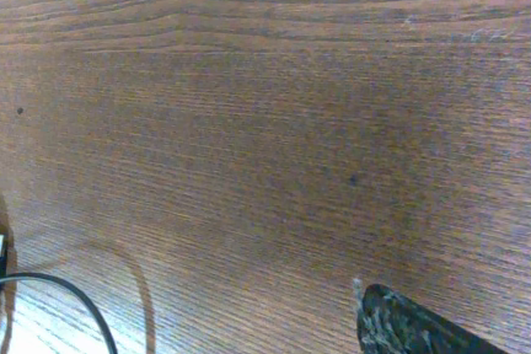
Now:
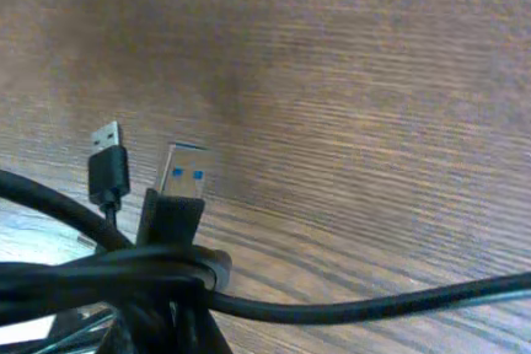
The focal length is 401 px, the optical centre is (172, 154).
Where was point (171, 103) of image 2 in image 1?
[55, 215]
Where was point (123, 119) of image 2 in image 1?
[26, 225]
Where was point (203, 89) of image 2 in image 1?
[74, 205]
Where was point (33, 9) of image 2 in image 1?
out of view
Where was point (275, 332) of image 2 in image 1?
out of view
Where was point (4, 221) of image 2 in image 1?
out of view
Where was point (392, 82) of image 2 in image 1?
[189, 213]
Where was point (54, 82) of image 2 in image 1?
out of view
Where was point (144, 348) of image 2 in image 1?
on the gripper
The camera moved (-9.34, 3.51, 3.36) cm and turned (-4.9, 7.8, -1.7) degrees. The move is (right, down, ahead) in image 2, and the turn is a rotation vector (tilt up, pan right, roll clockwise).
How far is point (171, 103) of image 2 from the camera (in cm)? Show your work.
Same point in image 1: (55, 215)
Lens distortion: small
Without the rotation = (55, 215) rotated by (4.9, -7.8, 1.7) degrees = (-7, 178)
Disparity in x = -7 − 171 = -178 px
Pixels from centre = -7 − 172 = -179 px
Depth = (focal length × move right − pixels from centre × move ahead) ÷ disparity = (401 × (-9.34) − (-179) × 3.36) ÷ (-178) = (-3745.34 − (-601.44)) ÷ (-178) = -3143.9 ÷ (-178) = 17.7 cm
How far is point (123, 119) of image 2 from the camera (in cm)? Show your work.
Same point in image 1: (26, 225)
Lens distortion: small
Without the rotation = (26, 225) rotated by (4.9, -7.8, 1.7) degrees = (-39, 188)
Disparity in x = -39 − 123 = -162 px
Pixels from centre = -39 − 172 = -211 px
Depth = (focal length × move right − pixels from centre × move ahead) ÷ disparity = (401 × (-9.34) − (-211) × 3.36) ÷ (-162) = (-3745.34 − (-708.96)) ÷ (-162) = -3036.38 ÷ (-162) = 18.7 cm
